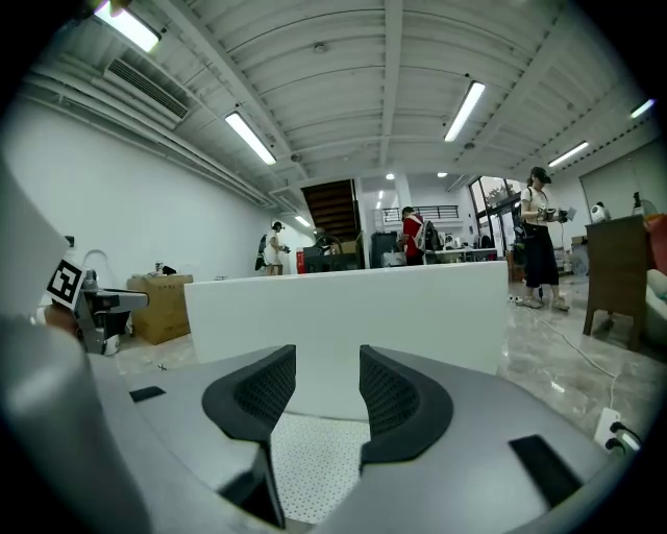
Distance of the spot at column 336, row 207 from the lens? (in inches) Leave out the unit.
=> 164.1
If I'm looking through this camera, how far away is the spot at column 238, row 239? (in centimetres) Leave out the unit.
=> 319.1
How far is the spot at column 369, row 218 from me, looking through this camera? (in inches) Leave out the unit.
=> 144.7
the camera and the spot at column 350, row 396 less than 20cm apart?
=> No
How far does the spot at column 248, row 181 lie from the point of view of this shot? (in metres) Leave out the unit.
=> 3.112
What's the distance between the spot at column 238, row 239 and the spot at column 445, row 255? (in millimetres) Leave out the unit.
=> 4243
